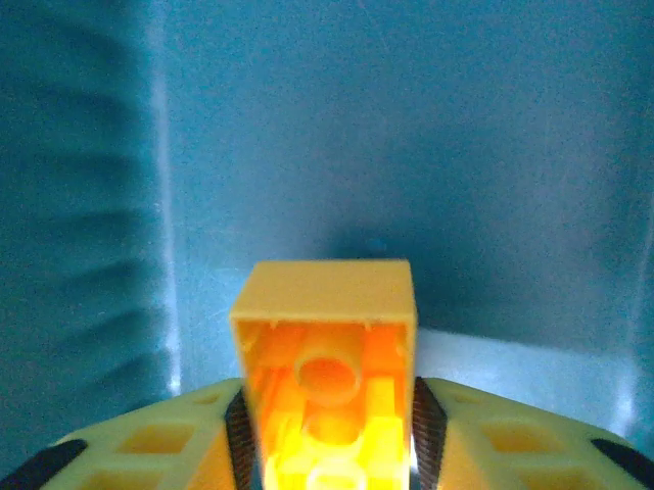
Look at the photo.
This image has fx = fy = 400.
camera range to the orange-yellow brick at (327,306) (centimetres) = 7.4
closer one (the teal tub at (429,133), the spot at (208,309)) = teal tub at (429,133)
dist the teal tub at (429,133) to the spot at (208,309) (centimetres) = 8.3
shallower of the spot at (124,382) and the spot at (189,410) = spot at (189,410)
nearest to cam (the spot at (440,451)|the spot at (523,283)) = spot at (440,451)
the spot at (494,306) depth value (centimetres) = 10.4
